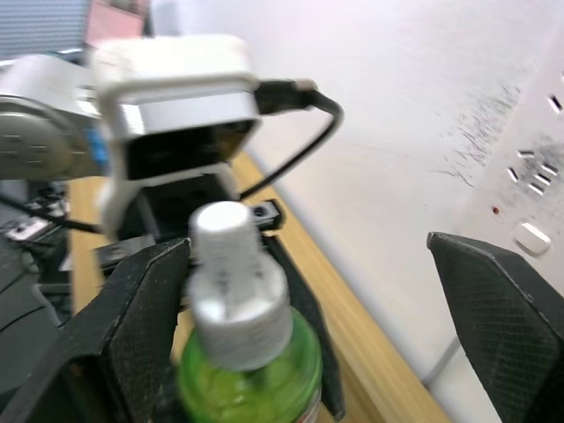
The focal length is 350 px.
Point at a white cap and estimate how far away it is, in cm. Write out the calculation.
Position in the image: (238, 286)
Edges: (226, 202), (248, 369)
Size in the image = √((248 - 226)² + (369 - 202)²) = 168 px
Real size ≈ 4.6 cm
Depth = focal length × real size / size in the image = 350 × 4.6 / 168 = 9.6 cm
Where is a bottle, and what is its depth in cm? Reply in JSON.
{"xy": [251, 360], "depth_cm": 9.4}
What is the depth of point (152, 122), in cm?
9.7
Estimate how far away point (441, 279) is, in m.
0.099
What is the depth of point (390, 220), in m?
0.341
